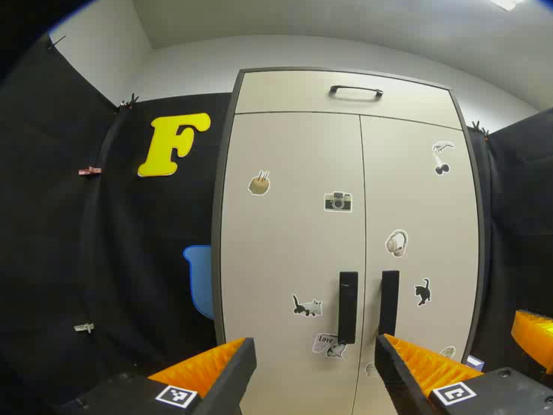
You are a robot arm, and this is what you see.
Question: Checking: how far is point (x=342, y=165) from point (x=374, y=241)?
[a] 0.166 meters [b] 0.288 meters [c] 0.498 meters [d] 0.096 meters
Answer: a

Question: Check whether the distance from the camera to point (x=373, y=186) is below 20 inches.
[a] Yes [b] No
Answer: a

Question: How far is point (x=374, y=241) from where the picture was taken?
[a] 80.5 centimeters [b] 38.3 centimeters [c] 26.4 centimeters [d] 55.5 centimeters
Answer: b

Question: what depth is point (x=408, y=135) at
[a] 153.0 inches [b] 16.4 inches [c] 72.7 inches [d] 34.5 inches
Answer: b

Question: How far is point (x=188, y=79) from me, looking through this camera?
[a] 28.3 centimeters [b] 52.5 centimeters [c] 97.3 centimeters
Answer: c

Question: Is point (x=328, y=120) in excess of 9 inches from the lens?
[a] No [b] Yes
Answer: b

